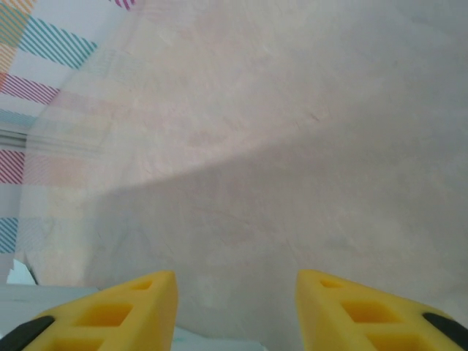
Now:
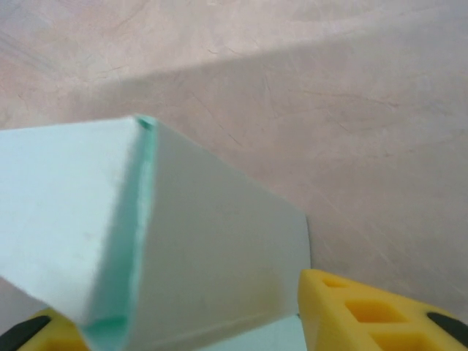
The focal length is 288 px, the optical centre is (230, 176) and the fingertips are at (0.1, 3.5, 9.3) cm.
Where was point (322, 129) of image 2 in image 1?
[212, 241]
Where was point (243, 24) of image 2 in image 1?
[163, 148]
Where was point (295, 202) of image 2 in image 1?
[204, 300]
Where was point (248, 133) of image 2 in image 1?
[176, 243]
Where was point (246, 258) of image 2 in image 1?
out of view
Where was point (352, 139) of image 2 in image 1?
[228, 250]
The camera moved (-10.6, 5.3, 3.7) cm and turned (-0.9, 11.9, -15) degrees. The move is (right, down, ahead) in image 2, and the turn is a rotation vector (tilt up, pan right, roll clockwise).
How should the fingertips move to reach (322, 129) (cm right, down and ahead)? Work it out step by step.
In image 1: (212, 241)
Lens distortion: small
Without the rotation = (212, 241) rotated by (0.9, -11.9, 15) degrees = (135, 224)
Parallax in x = 135 - 322 = -187 px
Pixels from centre = 135 - 230 = -95 px
Depth = (focal length * move right - pixels from centre * move ahead) / parallax = (288 * (-10.6) - (-95) * 3.7) / (-187) = (-3052.8 - (-351.5)) / (-187) = -2701.3 / (-187) = 14.4 cm
Right of the camera = (x - centre x) * depth / focal length = (322 - 230) * 14.4 / 288 = 4.6 cm
Down from the camera = (y - centre y) * depth / focal length = (129 - 176) * 14.4 / 288 = -2.4 cm
From the fingertips = (right, down, depth) - fingertips = (4.6, -2.4, 14.4) - (0.1, 3.5, 9.3) = (4.5, -5.9, 5.1) cm
Between the fingers? no
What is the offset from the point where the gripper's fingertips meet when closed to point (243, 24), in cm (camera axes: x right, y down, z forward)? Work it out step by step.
In image 1: (163, 148)
Lens distortion: small
Without the rotation = (163, 148) rotated by (0.9, -11.9, 15) degrees = (107, 116)
Parallax in x = 107 - 243 = -136 px
Pixels from centre = 107 - 230 = -123 px
Depth = (focal length * move right - pixels from centre * move ahead) / parallax = (288 * (-10.6) - (-123) * 3.7) / (-136) = (-3052.8 - (-455.1)) / (-136) = -2597.7 / (-136) = 19.1 cm
Right of the camera = (x - centre x) * depth / focal length = (243 - 230) * 19.1 / 288 = 0.9 cm
Down from the camera = (y - centre y) * depth / focal length = (24 - 176) * 19.1 / 288 = -10.1 cm
From the fingertips = (right, down, depth) - fingertips = (0.9, -10.1, 19.1) - (0.1, 3.5, 9.3) = (0.8, -13.6, 9.8) cm
Between the fingers? no
